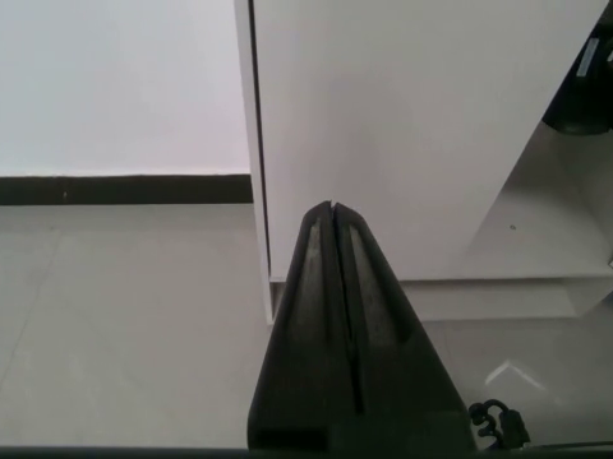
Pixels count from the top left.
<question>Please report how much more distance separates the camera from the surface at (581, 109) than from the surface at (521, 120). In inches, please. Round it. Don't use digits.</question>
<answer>two inches</answer>
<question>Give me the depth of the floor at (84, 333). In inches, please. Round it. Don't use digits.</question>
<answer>twenty-two inches</answer>
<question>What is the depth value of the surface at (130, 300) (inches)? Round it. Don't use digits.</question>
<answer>twenty-three inches</answer>
